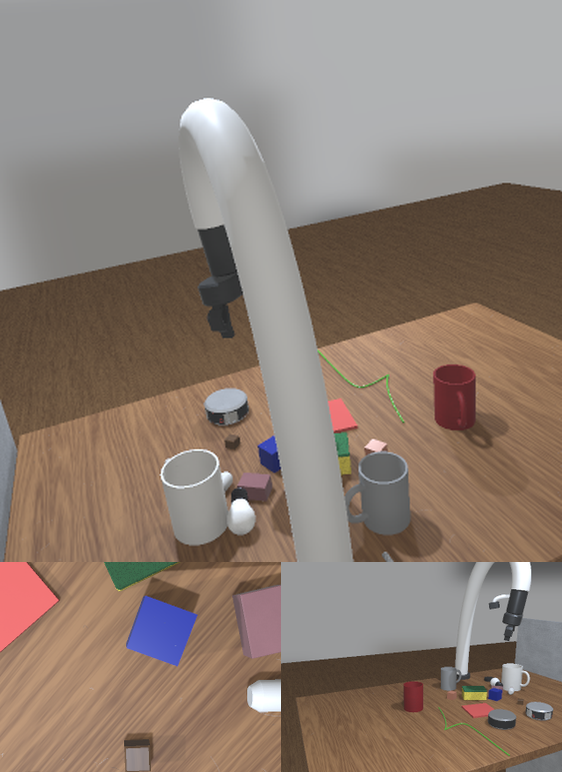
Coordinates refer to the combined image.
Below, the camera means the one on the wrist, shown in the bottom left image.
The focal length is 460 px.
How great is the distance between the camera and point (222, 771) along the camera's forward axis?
36.4 cm

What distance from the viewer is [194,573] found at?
34.2 cm

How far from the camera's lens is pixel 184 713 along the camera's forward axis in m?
0.36

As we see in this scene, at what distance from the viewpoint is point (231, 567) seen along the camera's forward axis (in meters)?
0.34

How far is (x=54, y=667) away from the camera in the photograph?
34.8cm

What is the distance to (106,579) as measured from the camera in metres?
0.34

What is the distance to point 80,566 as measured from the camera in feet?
1.11

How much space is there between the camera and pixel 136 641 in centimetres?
31.0
